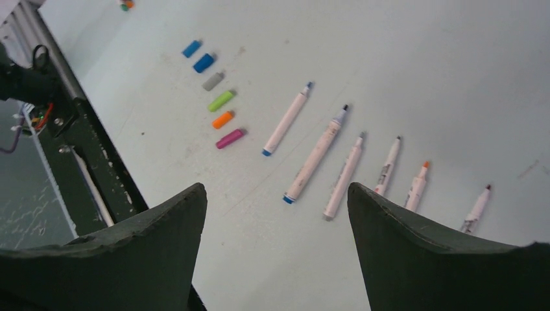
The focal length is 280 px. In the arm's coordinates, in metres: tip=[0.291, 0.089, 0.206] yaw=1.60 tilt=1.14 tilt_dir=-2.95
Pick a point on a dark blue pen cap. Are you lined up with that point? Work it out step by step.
Dark blue pen cap: at (205, 61)
Going straight down, the gripper lands at: (333, 205)
Gap right in the picture: about -0.179 m
Gap up in the picture: about 0.219 m
Picture right, in the arm's axes = (cos(yaw), sin(yaw)) = (cos(1.60), sin(1.60)) = (-0.029, 1.000)
Picture up, in the arm's axes = (-sin(yaw), cos(yaw)) = (-1.000, -0.029)
Move = gap right * picture right + gap up * picture up = -0.179 * (-0.029, 1.000) + 0.219 * (-1.000, -0.029) = (-0.214, -0.185) m
Goal = tip + move = (0.291, 0.089) + (-0.214, -0.185) = (0.077, -0.096) m
Distance to move = sqrt((-0.214)^2 + (-0.185)^2) = 0.283 m
Lined up (within 0.02 m)? 0.283 >= 0.02, so no
